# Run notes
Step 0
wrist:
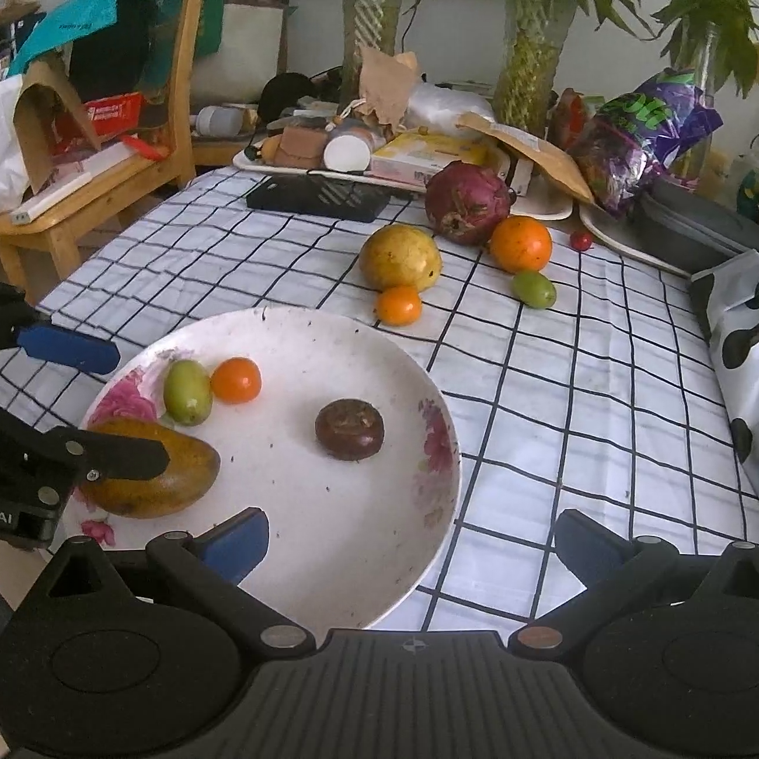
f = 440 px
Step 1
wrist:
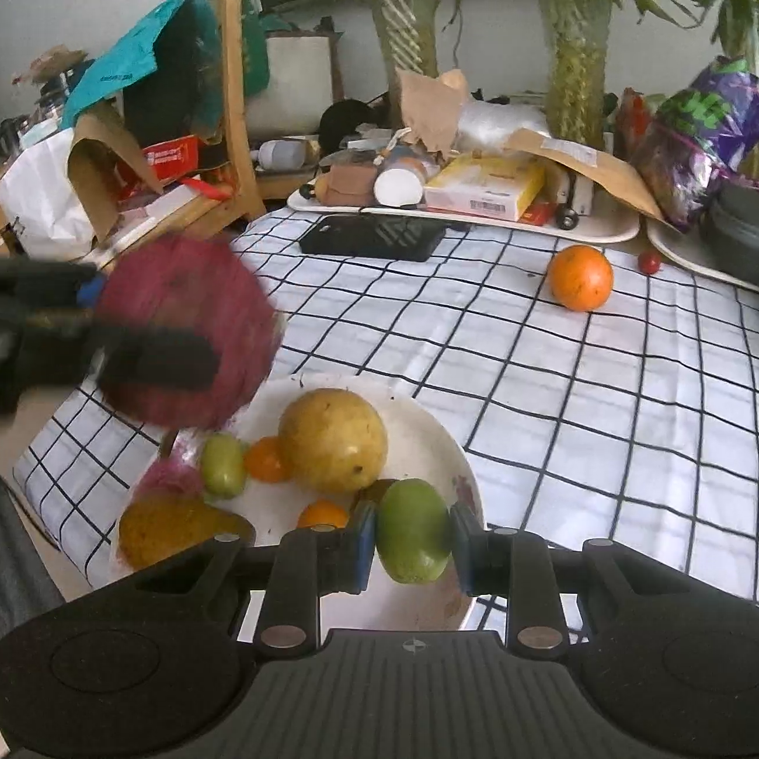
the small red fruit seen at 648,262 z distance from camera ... 34.2 cm.
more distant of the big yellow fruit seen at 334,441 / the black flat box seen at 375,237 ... The black flat box.
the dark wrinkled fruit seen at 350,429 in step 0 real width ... 3.5 cm.
